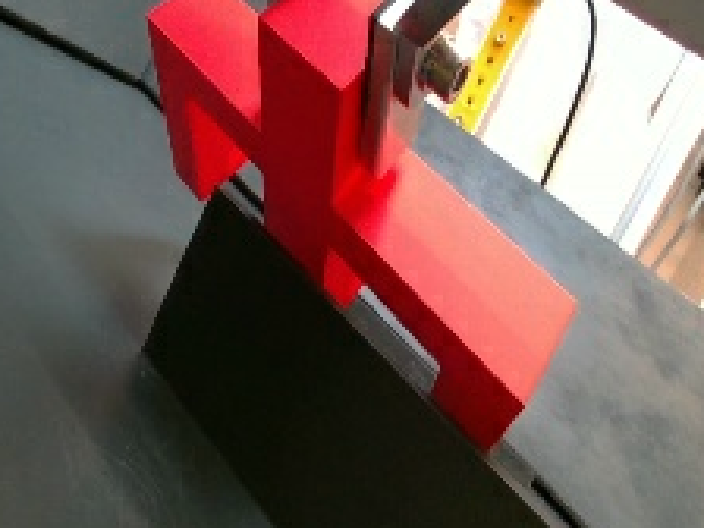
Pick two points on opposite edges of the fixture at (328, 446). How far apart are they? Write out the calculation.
Real size ≈ 4.8 cm
Opposite edges: (265, 507), (399, 379)
Size in the image = sqrt((399 - 265)^2 + (507 - 379)^2) = 185 px
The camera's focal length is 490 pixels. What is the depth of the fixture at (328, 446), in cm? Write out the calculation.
Depth = focal length * real size / size in the image = 490 * 4.8 / 185 = 12.7 cm
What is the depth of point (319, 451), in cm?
13.5
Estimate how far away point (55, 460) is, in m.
0.109
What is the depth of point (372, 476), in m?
0.128
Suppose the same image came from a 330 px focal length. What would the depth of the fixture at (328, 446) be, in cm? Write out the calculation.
Depth = focal length * real size / size in the image = 330 * 4.8 / 185 = 8.6 cm
